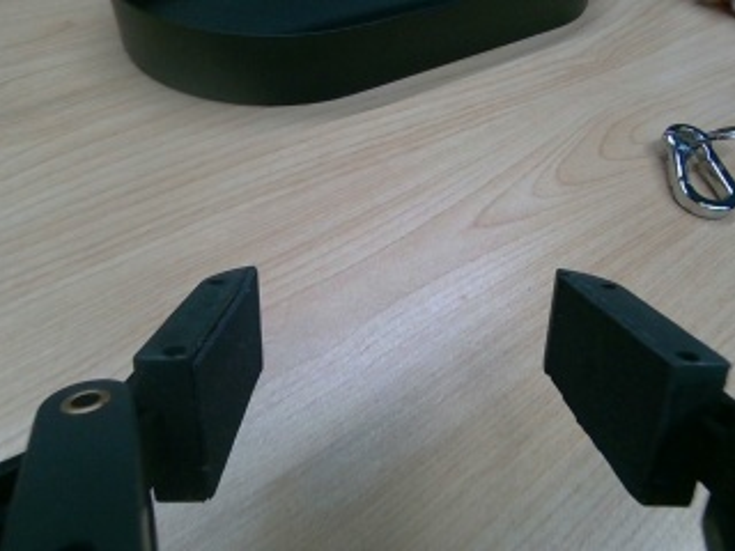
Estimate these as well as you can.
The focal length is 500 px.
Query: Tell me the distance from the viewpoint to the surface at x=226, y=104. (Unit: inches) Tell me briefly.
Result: Looks like 8.5 inches.
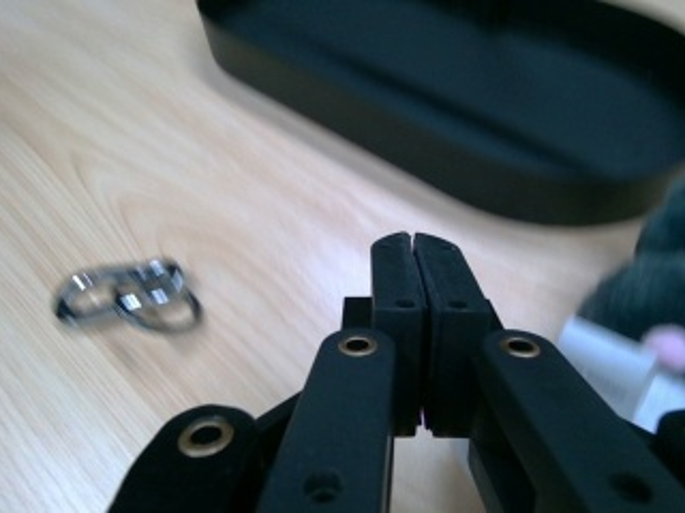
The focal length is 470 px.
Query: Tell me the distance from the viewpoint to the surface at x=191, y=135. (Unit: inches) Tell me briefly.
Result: Looks like 9.5 inches.
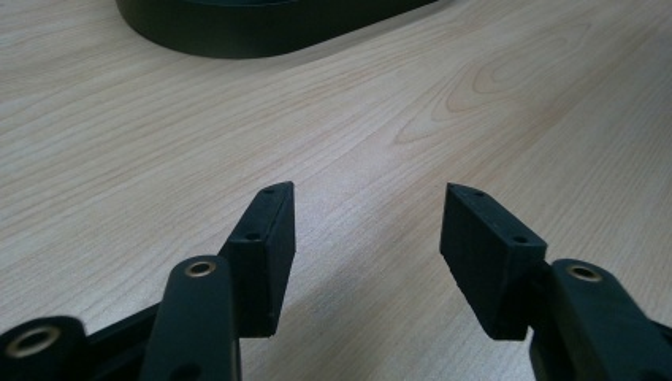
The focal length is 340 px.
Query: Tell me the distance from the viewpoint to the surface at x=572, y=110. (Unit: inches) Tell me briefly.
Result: Looks like 8.3 inches.
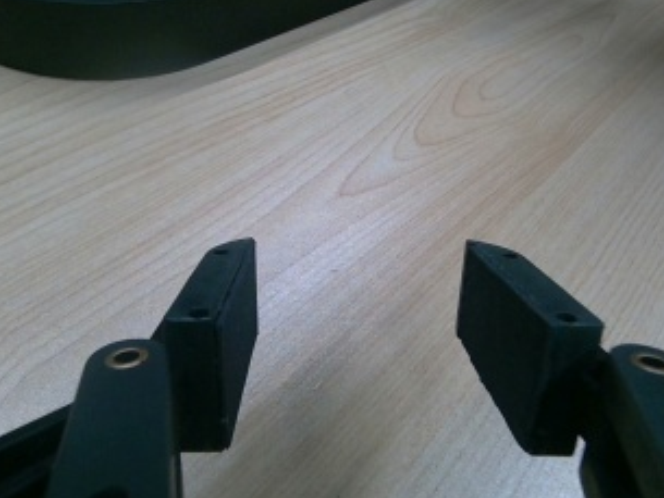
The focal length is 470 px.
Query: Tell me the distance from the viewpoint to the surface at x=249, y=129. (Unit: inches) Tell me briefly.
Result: Looks like 7.1 inches.
